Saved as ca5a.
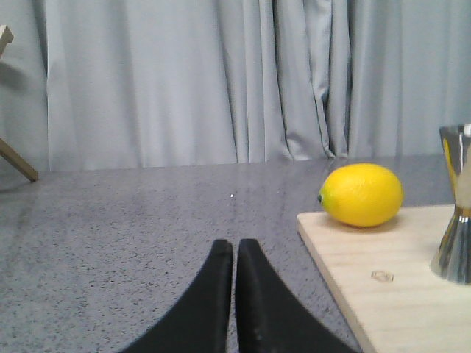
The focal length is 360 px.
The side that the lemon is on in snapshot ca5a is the right.
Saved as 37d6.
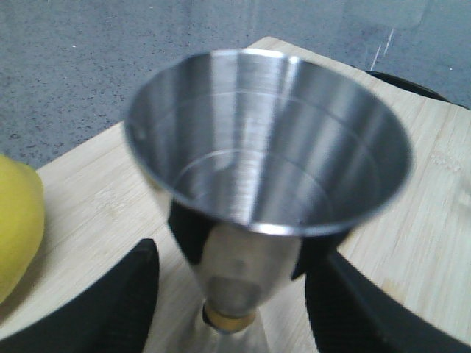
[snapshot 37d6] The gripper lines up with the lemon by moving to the left.
